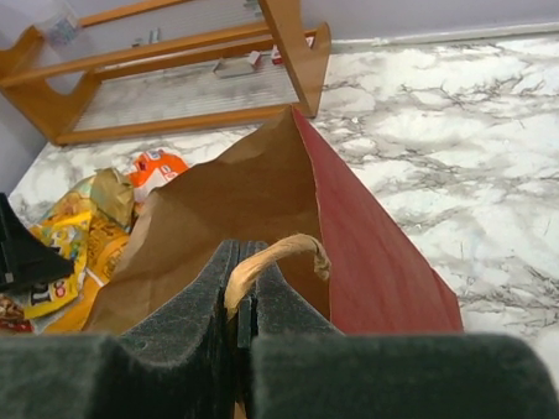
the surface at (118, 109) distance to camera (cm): 88.0
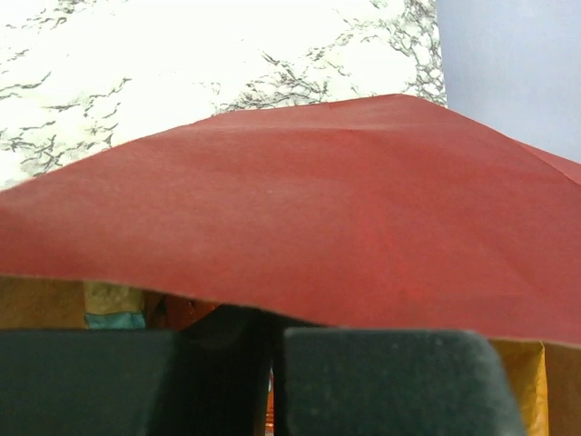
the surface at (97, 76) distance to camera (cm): 20.8
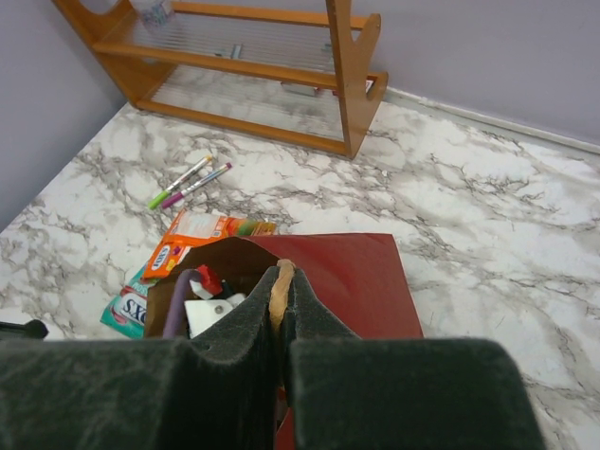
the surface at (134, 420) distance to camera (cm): 3.0
